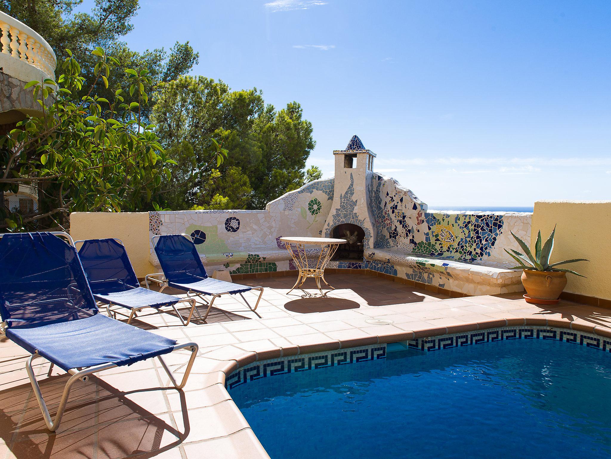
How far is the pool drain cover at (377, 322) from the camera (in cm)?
467.2
